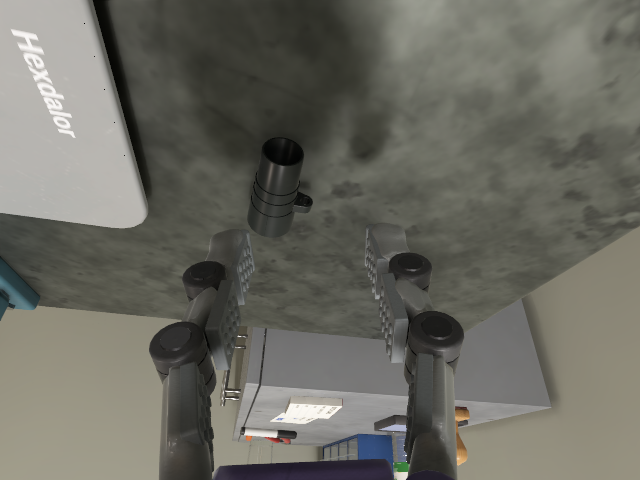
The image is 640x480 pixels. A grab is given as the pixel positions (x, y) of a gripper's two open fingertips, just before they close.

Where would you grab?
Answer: [[230, 170], [335, 192]]

